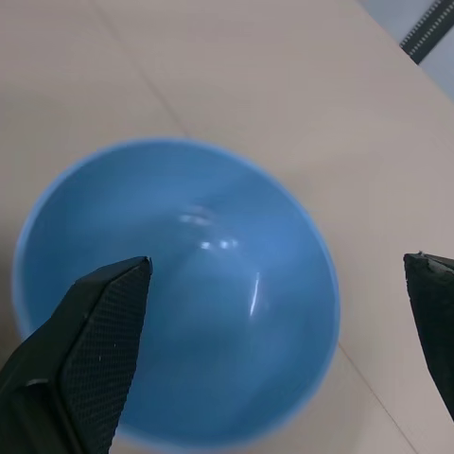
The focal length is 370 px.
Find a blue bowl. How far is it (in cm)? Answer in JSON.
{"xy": [238, 342], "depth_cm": 20.2}
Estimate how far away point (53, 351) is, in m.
0.060
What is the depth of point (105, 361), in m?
0.071
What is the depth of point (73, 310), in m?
0.068
